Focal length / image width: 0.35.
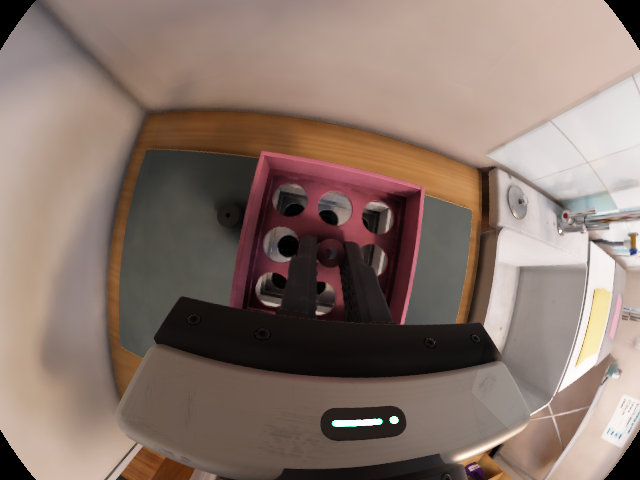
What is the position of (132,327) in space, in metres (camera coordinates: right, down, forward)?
(-0.333, 0.155, 0.278)

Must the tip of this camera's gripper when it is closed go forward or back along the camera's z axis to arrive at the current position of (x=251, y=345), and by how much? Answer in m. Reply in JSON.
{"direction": "back", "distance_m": 0.101}

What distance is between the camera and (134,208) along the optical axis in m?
0.290

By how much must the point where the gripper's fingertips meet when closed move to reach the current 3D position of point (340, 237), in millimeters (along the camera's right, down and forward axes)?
(9, -10, 9)

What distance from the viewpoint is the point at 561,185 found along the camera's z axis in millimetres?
258

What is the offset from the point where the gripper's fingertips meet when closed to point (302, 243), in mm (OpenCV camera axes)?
(-16, -6, -17)

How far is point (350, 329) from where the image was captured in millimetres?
62

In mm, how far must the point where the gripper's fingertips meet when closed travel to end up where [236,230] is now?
196

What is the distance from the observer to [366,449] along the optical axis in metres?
0.030

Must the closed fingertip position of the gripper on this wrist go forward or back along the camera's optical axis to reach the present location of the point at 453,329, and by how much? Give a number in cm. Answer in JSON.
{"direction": "back", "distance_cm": 8.7}

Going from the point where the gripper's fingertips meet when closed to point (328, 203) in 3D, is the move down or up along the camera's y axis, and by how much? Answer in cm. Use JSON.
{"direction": "up", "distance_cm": 4.5}

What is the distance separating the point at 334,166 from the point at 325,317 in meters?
0.105

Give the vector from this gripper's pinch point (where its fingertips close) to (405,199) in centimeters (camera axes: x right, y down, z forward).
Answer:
(6.0, -3.9, 0.9)

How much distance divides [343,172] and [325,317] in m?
0.102

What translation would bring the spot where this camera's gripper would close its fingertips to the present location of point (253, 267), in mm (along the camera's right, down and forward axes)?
(-52, 11, -1)

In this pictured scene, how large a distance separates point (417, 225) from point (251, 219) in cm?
10.7

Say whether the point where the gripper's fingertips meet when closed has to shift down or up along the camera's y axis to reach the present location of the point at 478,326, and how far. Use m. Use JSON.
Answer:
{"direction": "down", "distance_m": 0.025}

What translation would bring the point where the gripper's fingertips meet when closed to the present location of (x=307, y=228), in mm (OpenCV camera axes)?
(-15, -16, 8)

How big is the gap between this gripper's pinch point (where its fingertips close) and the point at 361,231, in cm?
3.0

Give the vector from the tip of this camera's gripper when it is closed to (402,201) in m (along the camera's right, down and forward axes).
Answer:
(0.057, -0.037, 0.009)
